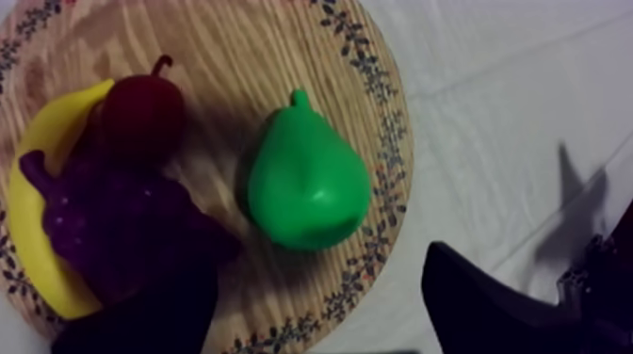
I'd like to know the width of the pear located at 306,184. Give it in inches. 2.7
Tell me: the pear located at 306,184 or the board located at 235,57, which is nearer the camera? pear
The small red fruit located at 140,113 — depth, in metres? 0.170
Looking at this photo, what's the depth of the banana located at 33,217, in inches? 6.3
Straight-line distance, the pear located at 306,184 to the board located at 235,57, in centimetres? 10.7
